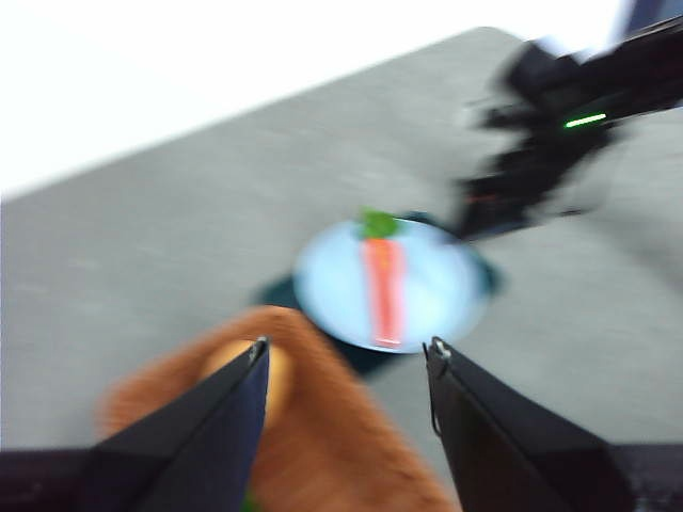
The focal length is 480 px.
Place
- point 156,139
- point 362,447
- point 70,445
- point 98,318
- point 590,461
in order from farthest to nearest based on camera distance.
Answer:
point 156,139 → point 98,318 → point 70,445 → point 362,447 → point 590,461

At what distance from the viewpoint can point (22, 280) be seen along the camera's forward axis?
0.60 meters

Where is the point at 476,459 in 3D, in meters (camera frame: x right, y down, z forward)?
(0.025, 0.040, 0.096)

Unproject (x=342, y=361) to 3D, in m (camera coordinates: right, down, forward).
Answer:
(-0.008, 0.112, 0.518)

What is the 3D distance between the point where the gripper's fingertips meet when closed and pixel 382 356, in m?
0.40

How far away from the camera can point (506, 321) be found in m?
0.56

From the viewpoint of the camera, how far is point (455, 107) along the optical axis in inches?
34.60

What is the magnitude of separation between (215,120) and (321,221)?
12.19 inches

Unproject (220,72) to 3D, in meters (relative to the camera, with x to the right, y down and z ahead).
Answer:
(-0.208, -0.298, 0.785)

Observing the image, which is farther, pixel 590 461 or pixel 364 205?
pixel 364 205

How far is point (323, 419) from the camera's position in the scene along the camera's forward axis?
1.500 feet

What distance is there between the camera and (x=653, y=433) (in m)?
0.47

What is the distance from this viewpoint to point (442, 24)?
1030mm

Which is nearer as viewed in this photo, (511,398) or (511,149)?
(511,398)

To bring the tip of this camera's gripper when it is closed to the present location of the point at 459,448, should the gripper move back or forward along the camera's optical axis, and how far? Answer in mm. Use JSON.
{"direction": "back", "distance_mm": 28}

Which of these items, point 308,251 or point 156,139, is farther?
point 156,139

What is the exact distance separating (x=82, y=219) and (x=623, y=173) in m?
0.80

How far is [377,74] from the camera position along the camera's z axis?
0.96 metres

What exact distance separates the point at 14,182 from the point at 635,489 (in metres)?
0.83

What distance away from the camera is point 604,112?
439 mm

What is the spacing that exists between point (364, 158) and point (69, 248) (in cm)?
43.7

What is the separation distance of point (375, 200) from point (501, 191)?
21.2cm

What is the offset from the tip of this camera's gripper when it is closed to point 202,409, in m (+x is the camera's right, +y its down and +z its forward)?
(-0.028, 0.002, -0.042)

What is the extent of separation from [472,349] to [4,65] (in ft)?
2.16

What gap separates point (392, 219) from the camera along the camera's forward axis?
2.082 ft

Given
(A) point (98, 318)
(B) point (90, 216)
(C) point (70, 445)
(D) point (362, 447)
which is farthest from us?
(B) point (90, 216)

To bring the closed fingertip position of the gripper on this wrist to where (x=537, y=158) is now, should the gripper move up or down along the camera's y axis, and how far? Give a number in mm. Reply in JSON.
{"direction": "up", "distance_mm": 127}
